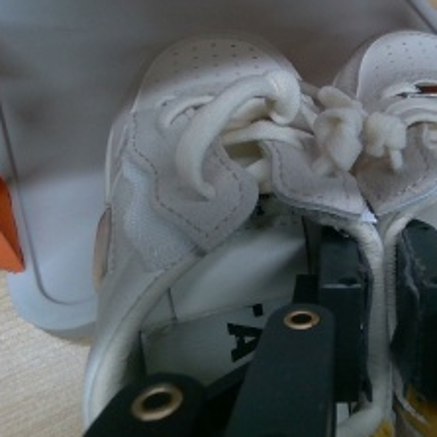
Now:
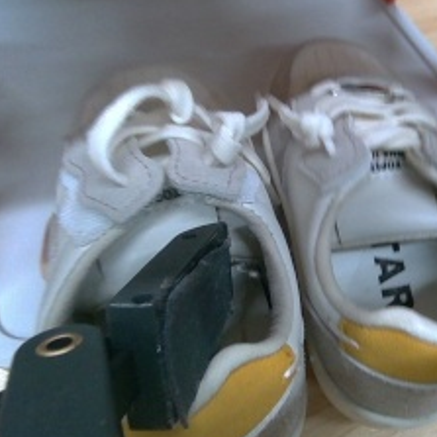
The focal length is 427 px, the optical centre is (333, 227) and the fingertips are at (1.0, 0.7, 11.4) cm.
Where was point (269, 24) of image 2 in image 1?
[284, 2]
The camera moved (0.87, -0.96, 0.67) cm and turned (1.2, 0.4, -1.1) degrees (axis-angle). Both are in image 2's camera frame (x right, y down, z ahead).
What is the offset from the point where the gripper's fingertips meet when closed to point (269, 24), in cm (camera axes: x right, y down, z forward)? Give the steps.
In image 1: (284, 2)
Lens distortion: small
Corrected for the turn = (284, 2) rotated by (-1.2, -0.4, 1.1) degrees = (286, 12)
Disparity in x = 286 − 269 = 17 px
Pixels from centre = 286 − 333 = -47 px
Depth = (focal length × move right − pixels from centre × move ahead) / disparity = (427 × 0.87 − (-47) × 0.67) / 17 = (371.49 − (-31.49)) / 17 = 402.98 / 17 = 23.7 cm
Right of the camera = (x − centre x) × depth / focal length = (269 − 333) × 23.7 / 427 = -3.6 cm
Down from the camera = (y − centre y) × depth / focal length = (24 − 227) × 23.7 / 427 = -11.3 cm
From the fingertips = (right, down, depth) − fingertips = (-3.6, -11.3, 23.7) − (1.0, 0.7, 11.4) = (-4.6, -12.0, 12.3) cm
Between the fingers? no
